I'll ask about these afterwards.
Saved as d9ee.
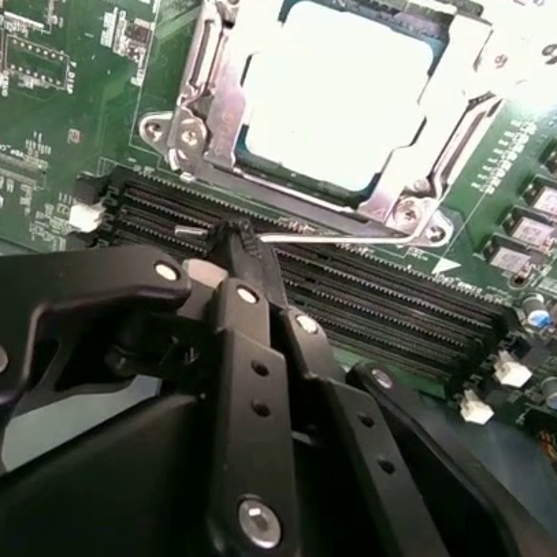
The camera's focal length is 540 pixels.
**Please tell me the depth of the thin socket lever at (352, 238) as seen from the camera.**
17.7 cm.

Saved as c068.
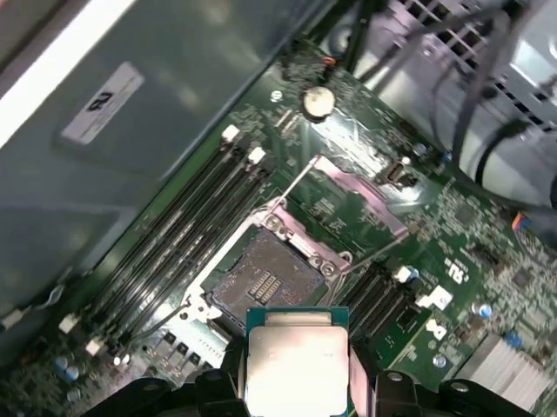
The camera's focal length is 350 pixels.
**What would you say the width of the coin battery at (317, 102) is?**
2.1 cm.

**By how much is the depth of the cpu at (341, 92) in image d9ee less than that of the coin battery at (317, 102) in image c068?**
7.4 cm.

